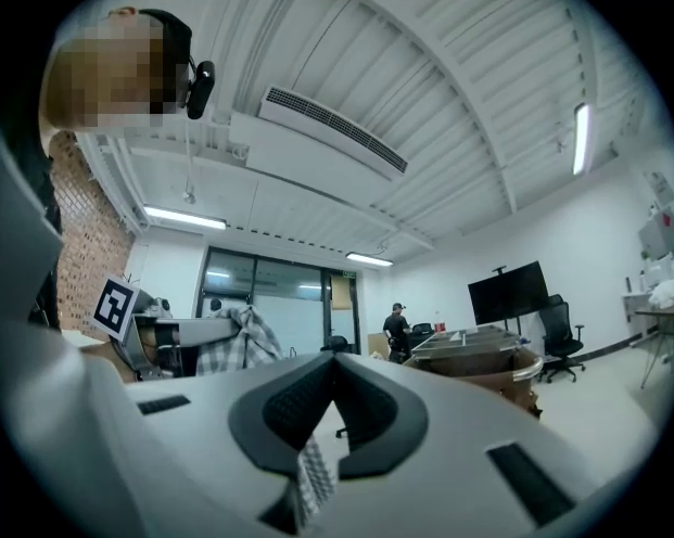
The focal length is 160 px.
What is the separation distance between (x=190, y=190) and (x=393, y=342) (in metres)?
4.106

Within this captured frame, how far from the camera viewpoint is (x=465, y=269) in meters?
2.845

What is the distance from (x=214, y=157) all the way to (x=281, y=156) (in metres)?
0.841

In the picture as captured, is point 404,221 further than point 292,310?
No

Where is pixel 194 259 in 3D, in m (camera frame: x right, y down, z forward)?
(-2.503, -0.161, 2.346)

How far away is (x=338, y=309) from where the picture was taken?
3882 mm

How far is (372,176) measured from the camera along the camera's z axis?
5.024 ft

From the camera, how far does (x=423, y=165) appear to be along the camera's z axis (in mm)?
1696

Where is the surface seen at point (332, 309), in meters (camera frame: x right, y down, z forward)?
(-0.102, 0.965, 3.811)

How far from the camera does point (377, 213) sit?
248.0 centimetres

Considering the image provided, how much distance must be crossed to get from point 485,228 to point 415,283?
1.978m

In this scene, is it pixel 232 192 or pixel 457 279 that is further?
pixel 457 279

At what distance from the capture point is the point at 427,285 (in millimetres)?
3499

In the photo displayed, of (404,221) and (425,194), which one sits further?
(404,221)

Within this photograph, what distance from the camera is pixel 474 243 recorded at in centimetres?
272.8

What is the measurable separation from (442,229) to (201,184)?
4286 mm

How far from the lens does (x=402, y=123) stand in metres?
1.234

